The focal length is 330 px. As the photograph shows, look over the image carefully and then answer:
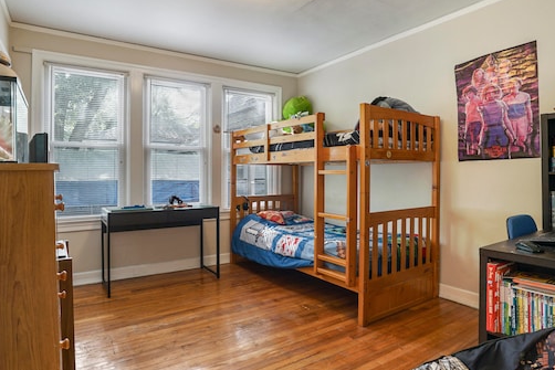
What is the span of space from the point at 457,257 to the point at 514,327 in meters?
1.22

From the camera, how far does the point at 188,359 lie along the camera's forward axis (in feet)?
6.53

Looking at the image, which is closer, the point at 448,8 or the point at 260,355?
the point at 260,355

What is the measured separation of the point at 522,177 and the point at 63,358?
3.17m

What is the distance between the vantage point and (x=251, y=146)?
12.1 feet

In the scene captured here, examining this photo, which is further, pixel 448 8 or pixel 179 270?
pixel 179 270

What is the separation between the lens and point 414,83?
3262 mm

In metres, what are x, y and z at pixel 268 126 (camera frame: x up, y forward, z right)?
(0.61, 3.42, -0.11)

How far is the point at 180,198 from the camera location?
3.79 metres

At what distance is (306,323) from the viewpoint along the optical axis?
253 cm

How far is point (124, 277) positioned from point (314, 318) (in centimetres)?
201

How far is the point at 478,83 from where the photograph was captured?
2.81 m

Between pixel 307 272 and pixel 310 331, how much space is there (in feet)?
2.08

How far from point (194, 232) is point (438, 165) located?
2604 millimetres

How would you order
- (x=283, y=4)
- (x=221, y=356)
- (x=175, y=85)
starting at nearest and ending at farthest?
(x=221, y=356), (x=283, y=4), (x=175, y=85)

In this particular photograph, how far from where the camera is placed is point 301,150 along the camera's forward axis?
3000mm

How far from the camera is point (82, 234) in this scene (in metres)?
3.16

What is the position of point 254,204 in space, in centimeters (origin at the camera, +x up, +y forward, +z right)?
(-25, 425, -30)

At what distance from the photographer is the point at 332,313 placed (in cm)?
272

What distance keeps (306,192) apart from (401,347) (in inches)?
97.0

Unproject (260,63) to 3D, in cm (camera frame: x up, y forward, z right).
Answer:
(153, 412, -22)

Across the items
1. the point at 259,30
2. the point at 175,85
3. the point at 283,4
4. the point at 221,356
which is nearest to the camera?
the point at 221,356
